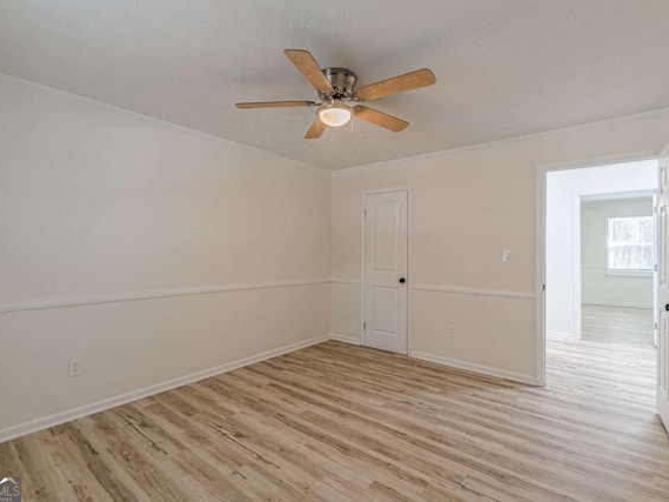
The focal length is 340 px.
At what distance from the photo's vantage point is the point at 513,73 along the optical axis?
2281 millimetres

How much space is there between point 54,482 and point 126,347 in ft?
3.74

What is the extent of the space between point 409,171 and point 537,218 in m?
1.54

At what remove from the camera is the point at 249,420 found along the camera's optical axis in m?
2.65

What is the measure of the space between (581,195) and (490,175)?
8.69 feet

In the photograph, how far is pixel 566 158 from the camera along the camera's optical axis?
3.36 m

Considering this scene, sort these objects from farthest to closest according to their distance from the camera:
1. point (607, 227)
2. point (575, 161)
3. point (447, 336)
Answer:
1. point (607, 227)
2. point (447, 336)
3. point (575, 161)

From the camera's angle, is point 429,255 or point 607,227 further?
point 607,227

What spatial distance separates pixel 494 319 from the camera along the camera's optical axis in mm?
3756

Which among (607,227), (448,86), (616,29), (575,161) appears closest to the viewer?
(616,29)

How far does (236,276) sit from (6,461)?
2.23 meters

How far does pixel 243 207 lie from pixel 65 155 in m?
1.69

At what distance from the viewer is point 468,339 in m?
3.91

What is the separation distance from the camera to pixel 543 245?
137 inches

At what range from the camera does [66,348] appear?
8.39 ft

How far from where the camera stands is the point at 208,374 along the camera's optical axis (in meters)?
3.51

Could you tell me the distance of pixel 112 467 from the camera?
204cm

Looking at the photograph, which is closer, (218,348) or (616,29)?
(616,29)

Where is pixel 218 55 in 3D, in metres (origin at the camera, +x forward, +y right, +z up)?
(2.04, -0.70, 1.17)

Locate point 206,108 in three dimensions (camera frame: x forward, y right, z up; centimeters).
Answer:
(282, -107, 118)

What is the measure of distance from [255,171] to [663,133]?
3800 mm

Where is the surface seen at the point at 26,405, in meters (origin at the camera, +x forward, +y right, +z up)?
(2.36, -2.19, -1.09)

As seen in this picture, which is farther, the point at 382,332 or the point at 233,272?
the point at 382,332
